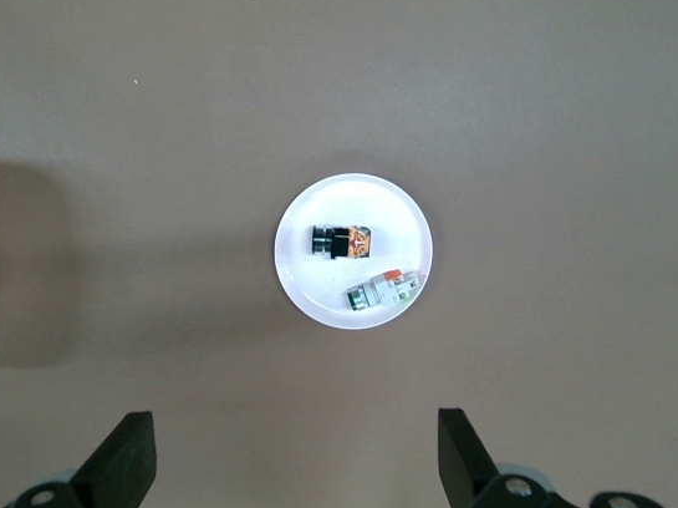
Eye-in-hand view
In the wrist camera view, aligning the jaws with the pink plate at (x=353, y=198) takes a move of 0.046 meters to the right and 0.065 meters up.
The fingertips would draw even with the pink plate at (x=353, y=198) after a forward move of 0.415 meters.
